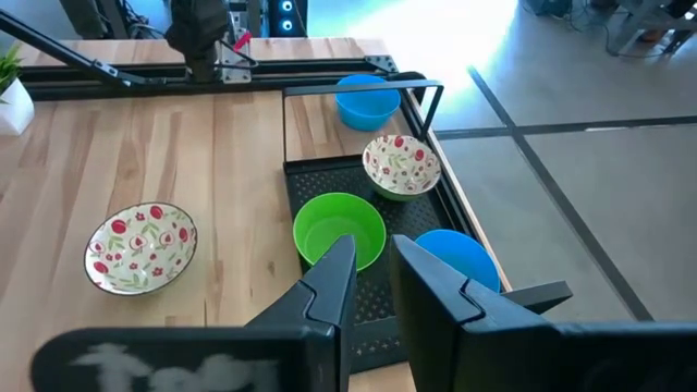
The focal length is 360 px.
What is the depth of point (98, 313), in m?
0.41
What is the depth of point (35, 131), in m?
0.56
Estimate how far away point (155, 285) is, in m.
0.43
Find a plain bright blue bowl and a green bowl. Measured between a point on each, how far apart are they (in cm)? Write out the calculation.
Plain bright blue bowl: pixel (366, 119), depth ~ 61.1 cm
Green bowl: pixel (338, 213), depth ~ 49.8 cm
Offset in the image plane ~ 16.3 cm
Depth offset = 61.1 - 49.8 = 11.3 cm
Straight-line distance = sqrt(offset in the image plane**2 + depth offset**2) = sqrt(16.3**2 + 11.3**2) = 19.8 cm
